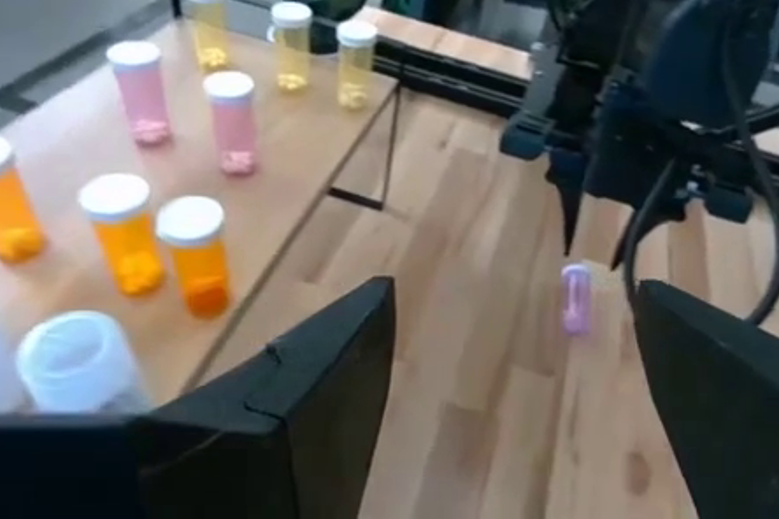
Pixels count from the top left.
To slide the white cap at (188, 220) away from the centre of the photo, which side of it should I push, left or right?
Answer: Right
Would panning the wrist camera slightly left bring the pink bottle at (134, 55) nearer the image centre?
Answer: Yes
Is the white cap at (188, 220) neither right of the centre nor in the exact middle of the photo?
Answer: Yes
